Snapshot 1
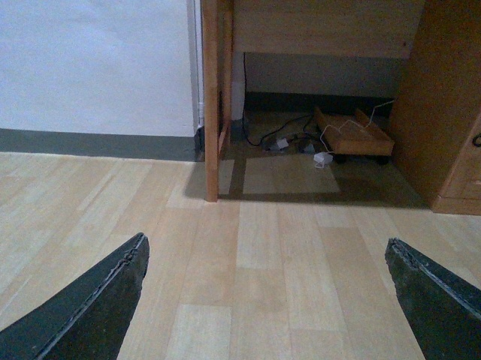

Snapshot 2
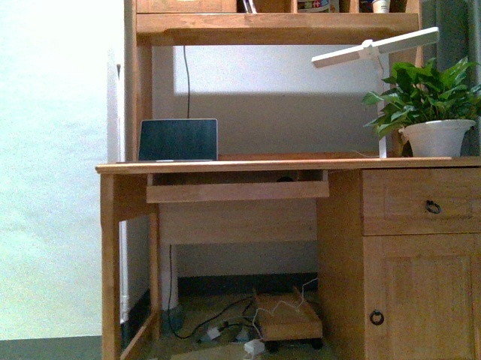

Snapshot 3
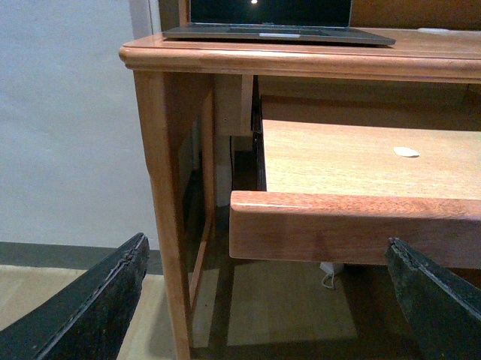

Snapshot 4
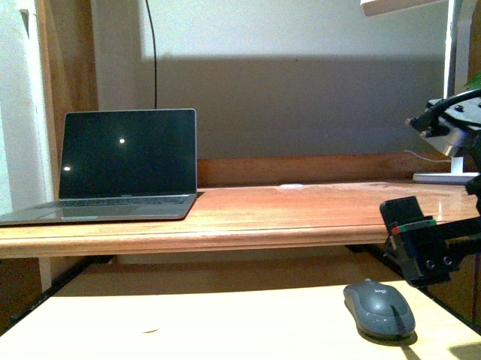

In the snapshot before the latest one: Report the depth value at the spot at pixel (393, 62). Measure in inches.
12.9
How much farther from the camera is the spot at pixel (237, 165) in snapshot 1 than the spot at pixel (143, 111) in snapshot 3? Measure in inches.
33.9
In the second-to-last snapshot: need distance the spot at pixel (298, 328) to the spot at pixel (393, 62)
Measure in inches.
28.8
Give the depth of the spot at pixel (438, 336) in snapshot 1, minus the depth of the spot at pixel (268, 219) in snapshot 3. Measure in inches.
-4.5
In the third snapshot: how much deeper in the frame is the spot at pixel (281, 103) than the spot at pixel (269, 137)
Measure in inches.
4.1
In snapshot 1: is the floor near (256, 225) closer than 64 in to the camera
yep
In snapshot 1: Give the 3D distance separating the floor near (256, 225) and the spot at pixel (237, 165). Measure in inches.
15.2
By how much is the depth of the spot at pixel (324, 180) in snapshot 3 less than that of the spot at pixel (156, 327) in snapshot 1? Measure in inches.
14.5
